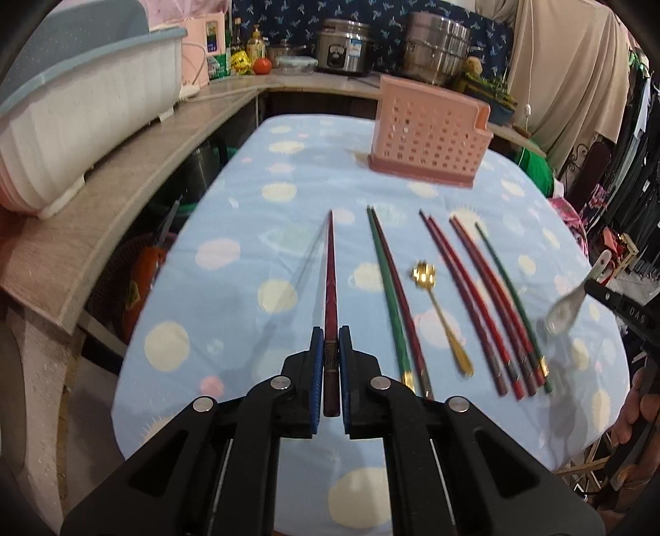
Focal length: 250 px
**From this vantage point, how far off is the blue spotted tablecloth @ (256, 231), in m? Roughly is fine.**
0.26 meters

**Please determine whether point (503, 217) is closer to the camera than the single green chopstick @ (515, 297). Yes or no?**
no

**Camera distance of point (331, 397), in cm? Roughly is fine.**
10 centimeters

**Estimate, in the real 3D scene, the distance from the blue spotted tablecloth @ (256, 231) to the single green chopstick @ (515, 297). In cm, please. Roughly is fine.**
30 centimeters

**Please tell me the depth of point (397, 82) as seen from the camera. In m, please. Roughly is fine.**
0.26 meters

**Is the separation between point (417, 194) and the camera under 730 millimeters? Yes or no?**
yes

